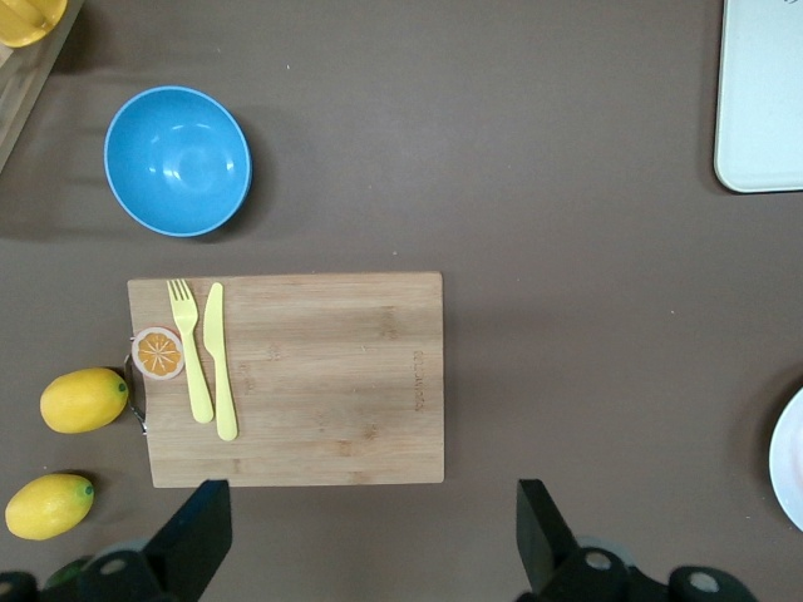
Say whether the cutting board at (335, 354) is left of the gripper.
yes
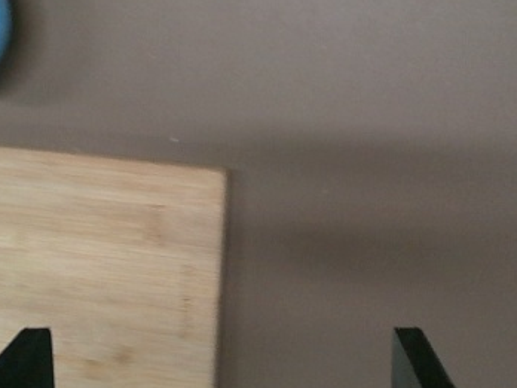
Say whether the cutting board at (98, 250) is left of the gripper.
yes
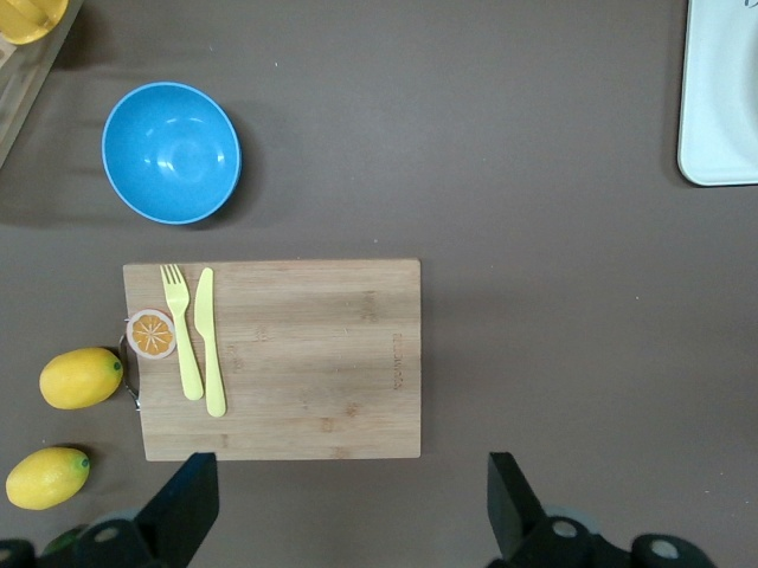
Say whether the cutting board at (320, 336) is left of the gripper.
yes
